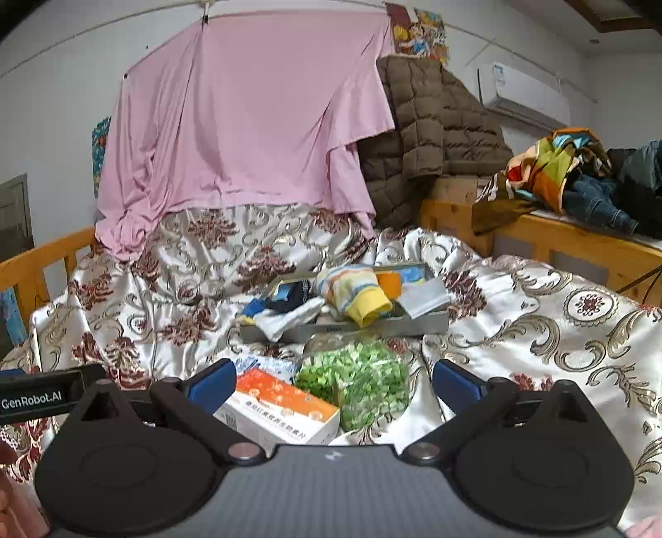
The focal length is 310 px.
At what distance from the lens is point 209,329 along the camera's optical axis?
0.538 metres

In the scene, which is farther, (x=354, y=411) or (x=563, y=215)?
(x=563, y=215)

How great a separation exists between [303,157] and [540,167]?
0.939 metres

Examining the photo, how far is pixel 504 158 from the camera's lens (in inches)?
34.39

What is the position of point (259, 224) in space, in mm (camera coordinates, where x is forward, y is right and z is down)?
(887, -225, -187)

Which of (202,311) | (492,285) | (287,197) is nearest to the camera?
(492,285)

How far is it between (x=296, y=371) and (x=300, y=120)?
3.665 feet

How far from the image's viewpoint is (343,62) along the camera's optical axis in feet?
3.656

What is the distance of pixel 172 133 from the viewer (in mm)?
1017

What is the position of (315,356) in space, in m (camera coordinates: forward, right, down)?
(0.396, -0.025, 0.090)

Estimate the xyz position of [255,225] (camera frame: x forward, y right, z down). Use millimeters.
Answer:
(887, -236, -185)

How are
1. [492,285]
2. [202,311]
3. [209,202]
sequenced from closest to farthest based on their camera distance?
[492,285] < [202,311] < [209,202]

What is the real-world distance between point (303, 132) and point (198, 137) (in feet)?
1.444

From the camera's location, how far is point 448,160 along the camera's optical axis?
34.56 inches

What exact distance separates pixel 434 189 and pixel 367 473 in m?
0.956

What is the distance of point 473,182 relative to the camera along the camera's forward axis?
2.437 feet

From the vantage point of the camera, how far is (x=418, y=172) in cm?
81.1

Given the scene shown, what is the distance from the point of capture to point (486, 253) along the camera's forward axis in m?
0.682

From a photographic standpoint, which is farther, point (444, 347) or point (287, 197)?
point (287, 197)

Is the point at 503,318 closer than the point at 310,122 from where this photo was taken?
Yes

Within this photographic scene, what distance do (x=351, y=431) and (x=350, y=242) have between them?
660 millimetres

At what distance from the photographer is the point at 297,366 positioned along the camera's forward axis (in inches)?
15.66

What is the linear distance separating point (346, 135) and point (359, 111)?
102 millimetres
